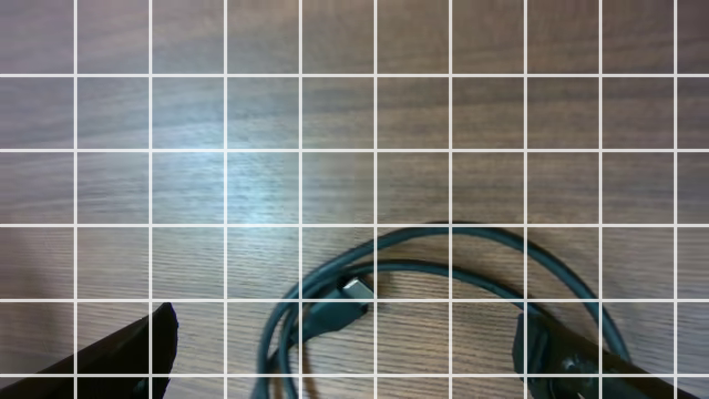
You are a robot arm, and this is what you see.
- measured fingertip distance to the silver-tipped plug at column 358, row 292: 7.4 centimetres
